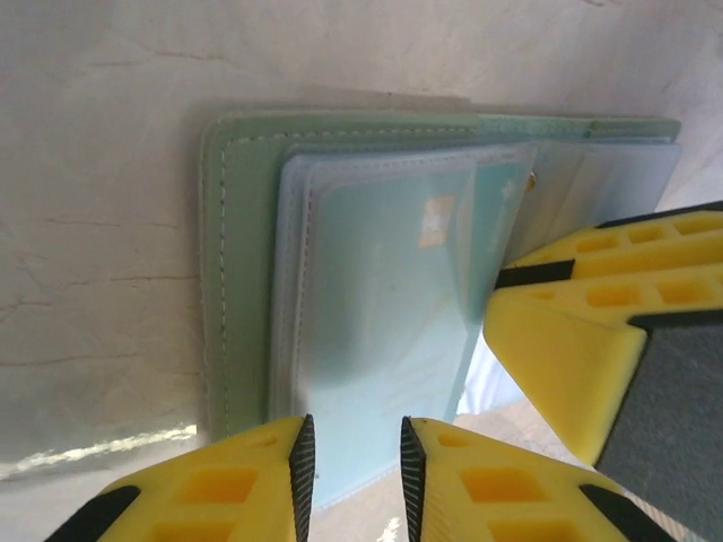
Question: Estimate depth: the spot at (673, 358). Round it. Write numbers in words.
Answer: Eight centimetres

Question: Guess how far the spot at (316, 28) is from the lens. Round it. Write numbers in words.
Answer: Seven centimetres

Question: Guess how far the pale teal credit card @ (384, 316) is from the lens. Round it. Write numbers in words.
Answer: Ten centimetres

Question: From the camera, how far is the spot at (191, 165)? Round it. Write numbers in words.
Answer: Seven centimetres

